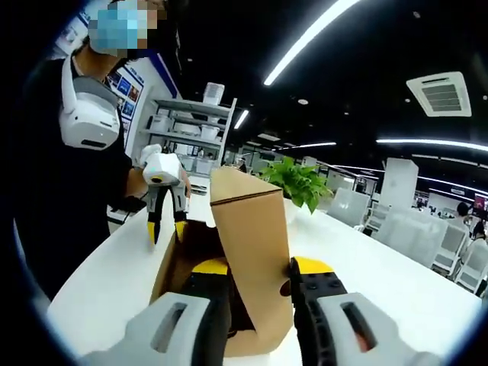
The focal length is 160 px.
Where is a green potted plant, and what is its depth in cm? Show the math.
Location: (300, 182)
Edges: (275, 161), (319, 197)
Span in pixels = √((319 − 275)² + (197 − 161)²) = 57 px
True span ≈ 27.5 cm
Depth = focal length × true span ÷ span in pixels = 160 × 27.5 ÷ 57 = 77.2 cm
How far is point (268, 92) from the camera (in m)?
3.045
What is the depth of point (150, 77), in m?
1.591
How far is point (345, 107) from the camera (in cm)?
266.4
